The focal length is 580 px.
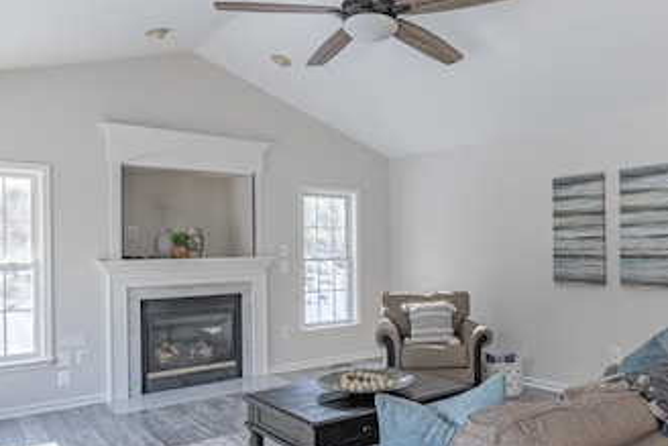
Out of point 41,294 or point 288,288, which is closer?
point 41,294

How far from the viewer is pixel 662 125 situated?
4347mm

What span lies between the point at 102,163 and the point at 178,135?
73 centimetres

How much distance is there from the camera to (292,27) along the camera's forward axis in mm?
4842

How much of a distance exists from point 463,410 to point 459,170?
15.8ft

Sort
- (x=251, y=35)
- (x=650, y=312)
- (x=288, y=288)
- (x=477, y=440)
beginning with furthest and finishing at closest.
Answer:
(x=288, y=288)
(x=251, y=35)
(x=650, y=312)
(x=477, y=440)

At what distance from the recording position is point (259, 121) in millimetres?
6348

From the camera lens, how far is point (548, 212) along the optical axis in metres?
5.23

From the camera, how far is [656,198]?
171 inches

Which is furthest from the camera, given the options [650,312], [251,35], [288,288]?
[288,288]

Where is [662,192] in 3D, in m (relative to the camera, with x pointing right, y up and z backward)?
(2.57, 0.24, -4.31)

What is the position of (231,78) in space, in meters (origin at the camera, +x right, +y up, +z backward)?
(-1.03, 1.47, -6.20)

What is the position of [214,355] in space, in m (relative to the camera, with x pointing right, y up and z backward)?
(-1.19, -1.36, -5.98)

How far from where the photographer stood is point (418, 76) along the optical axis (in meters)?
5.11

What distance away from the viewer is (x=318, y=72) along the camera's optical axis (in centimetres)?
564

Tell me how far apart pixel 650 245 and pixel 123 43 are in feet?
15.0

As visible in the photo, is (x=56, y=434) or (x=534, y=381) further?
(x=534, y=381)

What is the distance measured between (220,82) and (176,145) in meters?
0.86

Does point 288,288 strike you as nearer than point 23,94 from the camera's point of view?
No

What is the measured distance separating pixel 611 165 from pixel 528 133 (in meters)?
0.95

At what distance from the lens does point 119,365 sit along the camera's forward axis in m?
5.35

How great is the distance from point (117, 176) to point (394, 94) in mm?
2652

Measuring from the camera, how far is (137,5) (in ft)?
13.6
